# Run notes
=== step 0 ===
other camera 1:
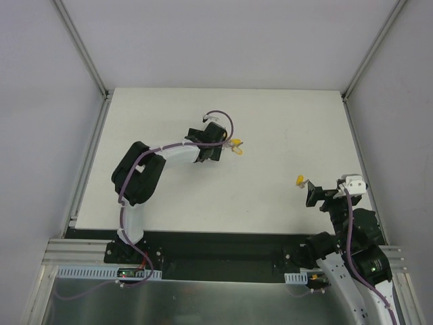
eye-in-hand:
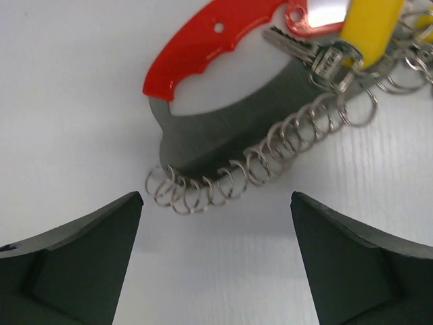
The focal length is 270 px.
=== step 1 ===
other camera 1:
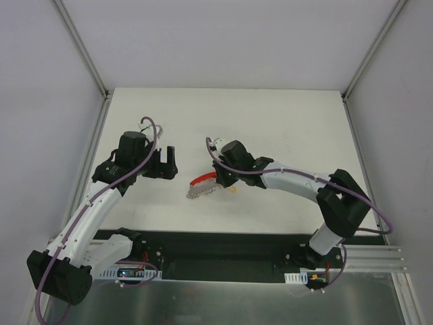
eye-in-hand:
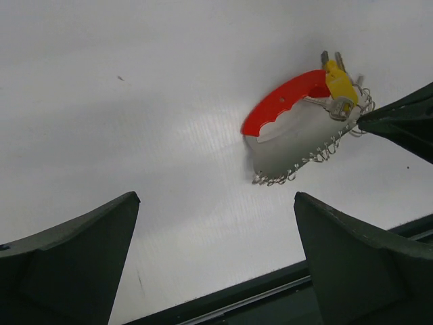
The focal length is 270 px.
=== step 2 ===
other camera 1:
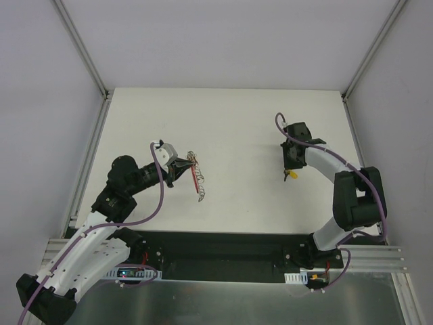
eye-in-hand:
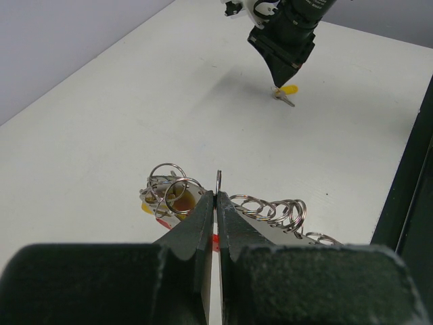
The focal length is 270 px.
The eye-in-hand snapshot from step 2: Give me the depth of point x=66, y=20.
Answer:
Roughly 566 millimetres.
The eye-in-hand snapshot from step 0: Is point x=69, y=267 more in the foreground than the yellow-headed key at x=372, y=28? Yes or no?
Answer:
Yes.
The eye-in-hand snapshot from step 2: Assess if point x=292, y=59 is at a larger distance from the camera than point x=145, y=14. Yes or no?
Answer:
No.
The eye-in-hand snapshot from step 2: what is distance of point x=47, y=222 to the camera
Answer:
Roughly 414 millimetres.
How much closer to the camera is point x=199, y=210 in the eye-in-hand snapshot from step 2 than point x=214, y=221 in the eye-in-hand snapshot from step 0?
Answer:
59 millimetres.
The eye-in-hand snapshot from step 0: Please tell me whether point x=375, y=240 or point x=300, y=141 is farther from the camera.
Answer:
Point x=300, y=141.
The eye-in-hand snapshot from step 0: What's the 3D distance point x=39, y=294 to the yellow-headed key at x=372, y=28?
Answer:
Roughly 167 millimetres.
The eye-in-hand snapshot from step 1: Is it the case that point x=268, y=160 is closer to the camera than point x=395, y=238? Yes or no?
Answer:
No.
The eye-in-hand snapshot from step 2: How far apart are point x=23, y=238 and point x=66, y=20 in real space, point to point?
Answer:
Roughly 457 millimetres.
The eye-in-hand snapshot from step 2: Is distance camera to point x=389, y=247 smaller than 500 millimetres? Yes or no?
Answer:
Yes.
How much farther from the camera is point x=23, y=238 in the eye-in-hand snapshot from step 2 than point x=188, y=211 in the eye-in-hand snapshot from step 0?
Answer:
226 millimetres.
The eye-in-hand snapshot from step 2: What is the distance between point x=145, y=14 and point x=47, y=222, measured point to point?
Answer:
Roughly 602 millimetres.
